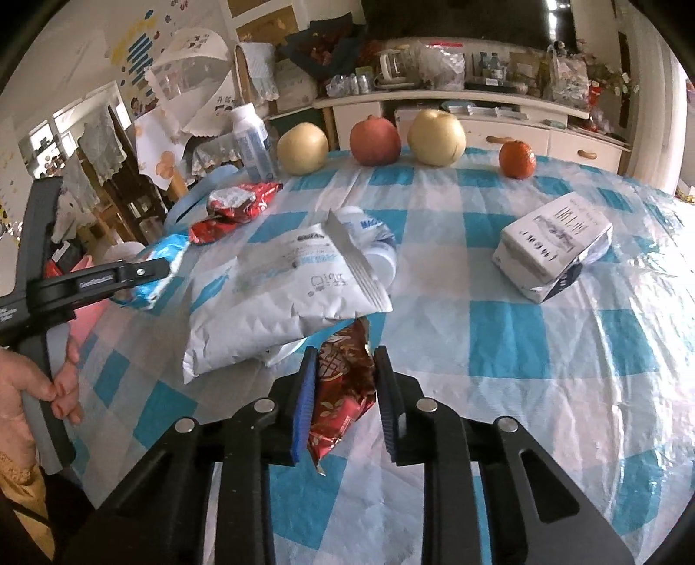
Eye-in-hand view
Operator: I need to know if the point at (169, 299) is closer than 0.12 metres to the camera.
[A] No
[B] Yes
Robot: A
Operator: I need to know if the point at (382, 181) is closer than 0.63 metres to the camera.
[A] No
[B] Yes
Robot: B
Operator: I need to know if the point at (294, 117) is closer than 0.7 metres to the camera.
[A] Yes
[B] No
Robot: B
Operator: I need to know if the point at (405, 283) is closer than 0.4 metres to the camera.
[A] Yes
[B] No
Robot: A
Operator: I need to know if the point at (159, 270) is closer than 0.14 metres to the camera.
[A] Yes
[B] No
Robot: B
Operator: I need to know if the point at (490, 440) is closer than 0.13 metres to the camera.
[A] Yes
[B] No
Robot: A
